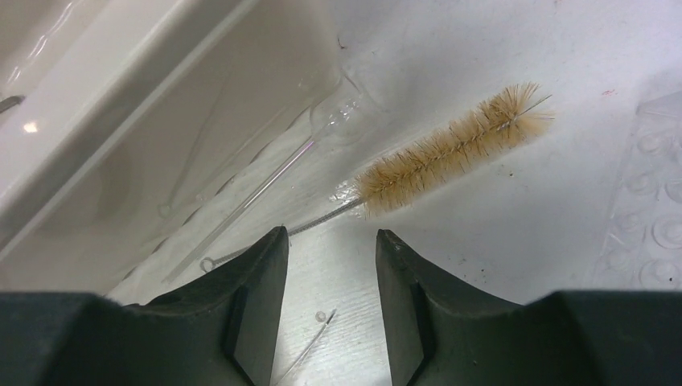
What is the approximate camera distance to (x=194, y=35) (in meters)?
0.061

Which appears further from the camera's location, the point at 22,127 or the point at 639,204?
the point at 639,204

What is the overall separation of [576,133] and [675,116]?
0.042m

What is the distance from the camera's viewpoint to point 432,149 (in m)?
0.186

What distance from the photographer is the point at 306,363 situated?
204 millimetres

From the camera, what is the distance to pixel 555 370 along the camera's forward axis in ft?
0.113

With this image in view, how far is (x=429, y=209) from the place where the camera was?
0.188m

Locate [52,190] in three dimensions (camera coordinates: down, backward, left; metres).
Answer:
(0.000, -0.070, 0.058)

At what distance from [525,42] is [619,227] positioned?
10.3 centimetres

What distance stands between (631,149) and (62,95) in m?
0.218

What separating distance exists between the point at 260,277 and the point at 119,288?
0.189m

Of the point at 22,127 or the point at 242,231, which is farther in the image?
the point at 242,231

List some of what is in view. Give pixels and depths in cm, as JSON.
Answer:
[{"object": "tabletop", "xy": [499, 266], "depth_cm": 18.1}, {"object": "beige tub", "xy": [121, 121], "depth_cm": 6.6}, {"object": "brush", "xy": [450, 157], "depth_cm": 18.4}]

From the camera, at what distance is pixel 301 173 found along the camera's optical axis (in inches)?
7.96

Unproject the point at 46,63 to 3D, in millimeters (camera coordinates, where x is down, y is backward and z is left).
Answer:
(-89, -237, 201)

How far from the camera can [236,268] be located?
97mm

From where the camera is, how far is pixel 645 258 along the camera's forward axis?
6.54 inches

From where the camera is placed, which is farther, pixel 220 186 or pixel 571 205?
pixel 220 186
